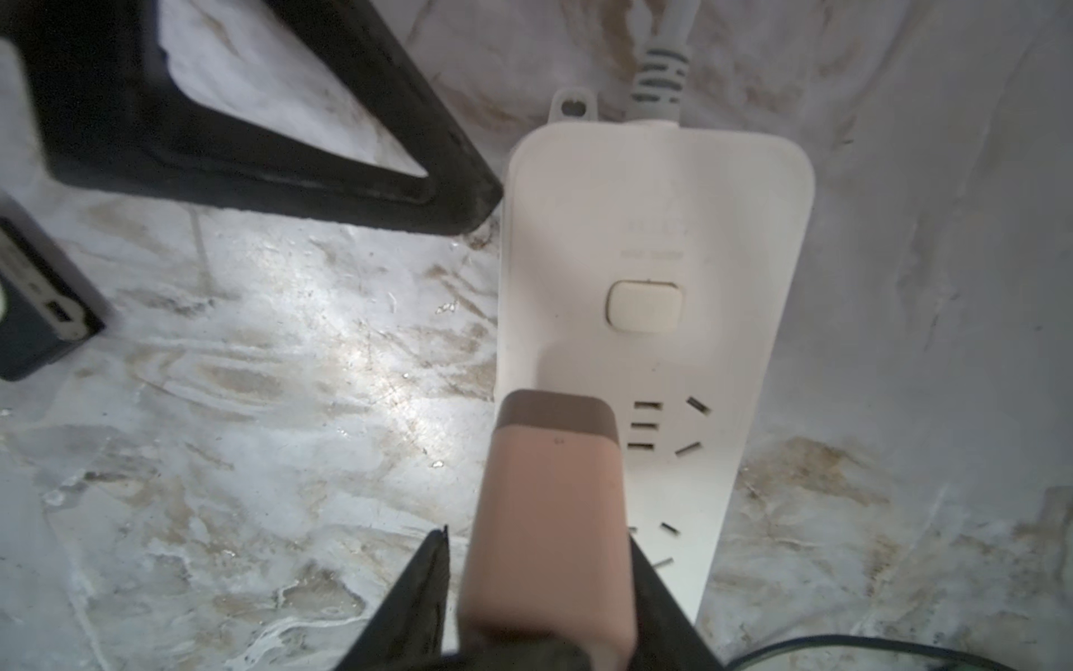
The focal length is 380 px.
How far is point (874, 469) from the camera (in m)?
0.148
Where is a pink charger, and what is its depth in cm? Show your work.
Position in the image: (552, 511)
Edge pixels: (475, 516), (628, 539)
Size in the image = sqrt((628 - 475)**2 + (539 - 516)**2) = 155 px
Physical size ~ 2.6 cm
Distance = focal length * physical size / size in the image = 380 * 2.6 / 155 = 6.4 cm
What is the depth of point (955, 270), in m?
0.123
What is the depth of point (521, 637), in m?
0.053
